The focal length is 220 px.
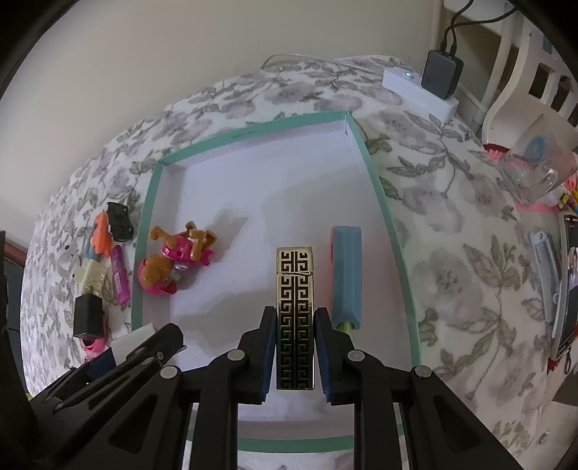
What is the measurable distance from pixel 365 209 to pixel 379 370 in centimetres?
15.0

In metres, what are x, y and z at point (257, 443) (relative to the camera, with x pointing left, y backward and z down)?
(0.027, -0.122, 0.143)

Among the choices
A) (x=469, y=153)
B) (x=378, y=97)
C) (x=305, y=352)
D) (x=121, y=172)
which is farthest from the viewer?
(x=121, y=172)

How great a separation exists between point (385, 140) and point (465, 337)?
218 mm

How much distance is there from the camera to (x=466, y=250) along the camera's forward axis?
16.1 cm

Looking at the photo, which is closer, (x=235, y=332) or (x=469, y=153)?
(x=235, y=332)

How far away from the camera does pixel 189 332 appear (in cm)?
17.8

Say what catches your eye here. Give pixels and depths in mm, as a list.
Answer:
- blue-and-orange block [346, 275]: 132 mm
- black-and-gold patterned lighter [296, 311]: 116 mm

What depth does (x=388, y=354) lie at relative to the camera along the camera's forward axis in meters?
0.148

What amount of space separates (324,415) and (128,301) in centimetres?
23.6

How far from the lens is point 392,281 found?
165mm

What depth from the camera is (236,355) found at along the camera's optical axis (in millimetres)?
76

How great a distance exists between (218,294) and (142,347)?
9.1cm

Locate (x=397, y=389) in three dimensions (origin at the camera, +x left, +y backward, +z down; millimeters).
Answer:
(-37, -62, 47)

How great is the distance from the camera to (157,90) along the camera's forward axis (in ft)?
1.022

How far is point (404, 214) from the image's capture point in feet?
0.600

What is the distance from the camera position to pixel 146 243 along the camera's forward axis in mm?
198

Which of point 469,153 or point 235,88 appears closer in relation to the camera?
point 469,153
